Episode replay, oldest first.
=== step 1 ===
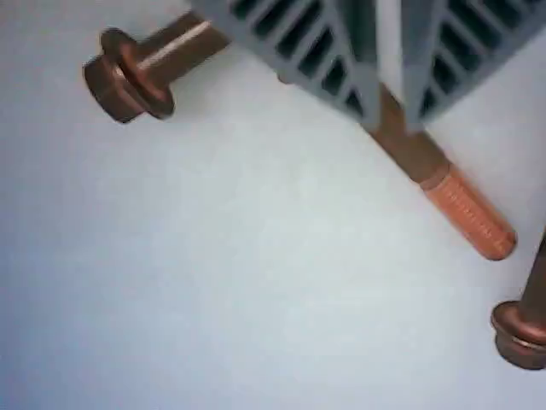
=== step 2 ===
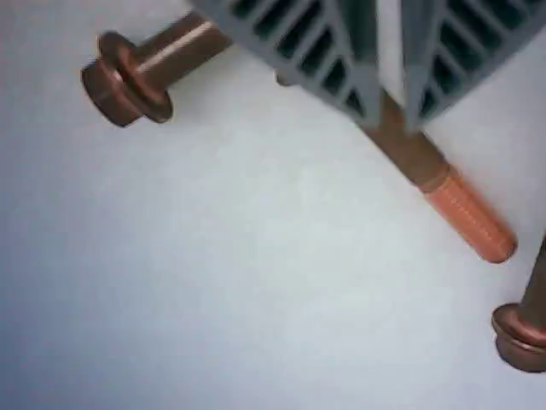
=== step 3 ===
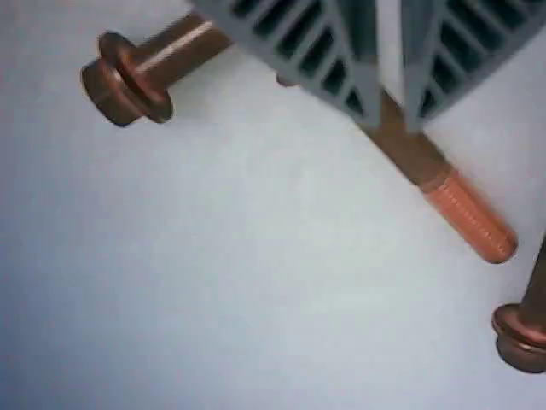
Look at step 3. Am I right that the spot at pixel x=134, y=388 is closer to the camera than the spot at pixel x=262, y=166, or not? yes
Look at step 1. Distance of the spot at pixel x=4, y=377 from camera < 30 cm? yes
